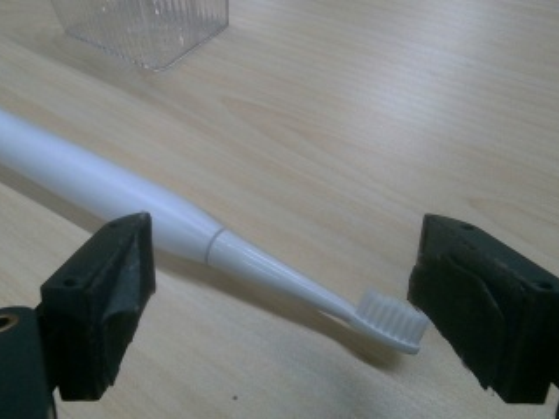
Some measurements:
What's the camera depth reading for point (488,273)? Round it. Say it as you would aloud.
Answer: eight centimetres
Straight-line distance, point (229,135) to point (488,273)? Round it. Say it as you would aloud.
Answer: sixteen centimetres
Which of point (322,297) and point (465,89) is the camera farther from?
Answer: point (465,89)
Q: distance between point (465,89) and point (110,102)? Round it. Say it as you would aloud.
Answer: twenty-two centimetres
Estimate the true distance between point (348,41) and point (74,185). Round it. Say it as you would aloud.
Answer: twenty-one centimetres
